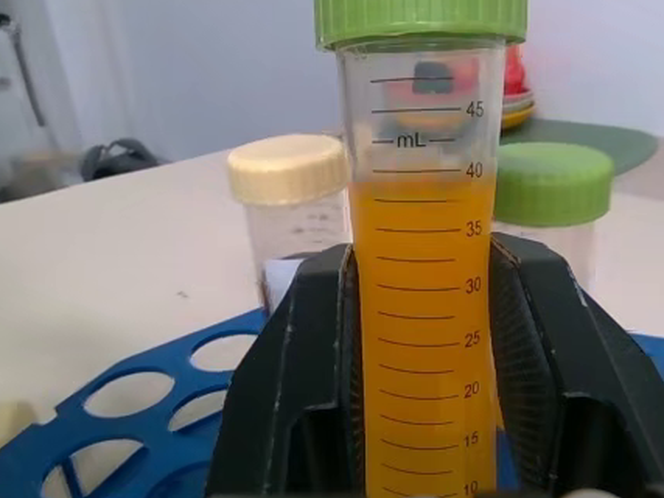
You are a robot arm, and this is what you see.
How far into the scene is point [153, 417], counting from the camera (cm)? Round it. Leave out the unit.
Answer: 18
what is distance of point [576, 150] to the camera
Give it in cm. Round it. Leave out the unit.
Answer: 15
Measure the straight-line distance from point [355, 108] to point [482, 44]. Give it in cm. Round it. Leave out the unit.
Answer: 2
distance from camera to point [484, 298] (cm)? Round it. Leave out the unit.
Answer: 10
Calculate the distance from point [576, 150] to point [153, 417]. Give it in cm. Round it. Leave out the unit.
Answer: 14
